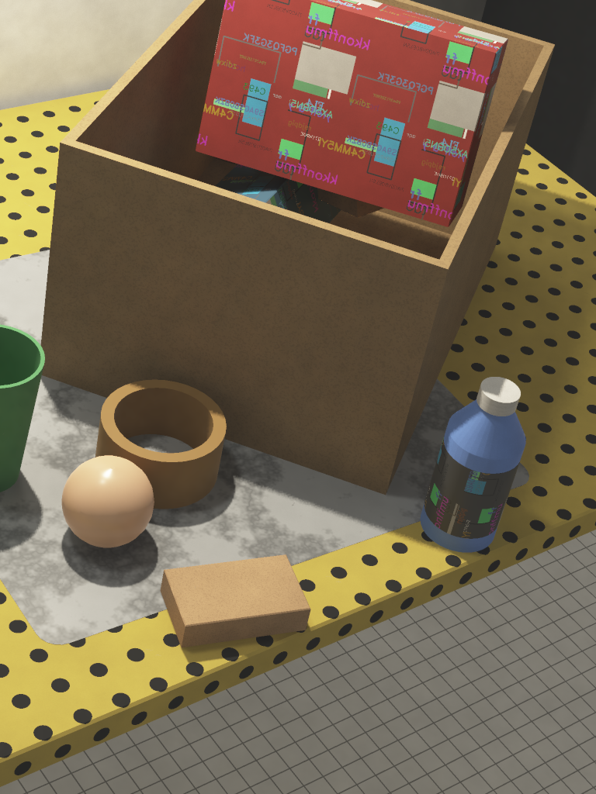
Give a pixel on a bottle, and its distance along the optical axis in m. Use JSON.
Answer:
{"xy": [475, 469], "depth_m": 1.243}

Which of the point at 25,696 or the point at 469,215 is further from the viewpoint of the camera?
the point at 469,215

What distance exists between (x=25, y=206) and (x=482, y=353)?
0.441 metres

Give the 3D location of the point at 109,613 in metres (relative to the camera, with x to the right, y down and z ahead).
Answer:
(-0.132, 0.152, 1.185)

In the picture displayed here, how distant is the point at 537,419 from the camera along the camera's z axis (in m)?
1.440

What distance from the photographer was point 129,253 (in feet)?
4.180

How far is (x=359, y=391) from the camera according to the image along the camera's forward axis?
1.281 meters

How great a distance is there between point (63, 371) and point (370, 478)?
0.264 metres

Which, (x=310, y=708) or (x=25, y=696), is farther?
(x=310, y=708)

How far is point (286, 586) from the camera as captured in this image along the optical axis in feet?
3.944

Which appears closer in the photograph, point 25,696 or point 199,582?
point 25,696

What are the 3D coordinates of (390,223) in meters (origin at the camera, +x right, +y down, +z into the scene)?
(0.090, -0.168, 1.633)

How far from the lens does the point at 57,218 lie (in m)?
1.277

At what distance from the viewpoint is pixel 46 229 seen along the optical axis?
5.031ft

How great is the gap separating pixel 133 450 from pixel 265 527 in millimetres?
118

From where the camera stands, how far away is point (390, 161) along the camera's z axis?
1.382m

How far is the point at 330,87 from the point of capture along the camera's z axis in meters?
1.372

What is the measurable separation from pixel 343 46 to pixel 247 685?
44.47 inches

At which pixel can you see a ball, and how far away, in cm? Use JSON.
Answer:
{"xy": [108, 502], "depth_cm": 119.0}
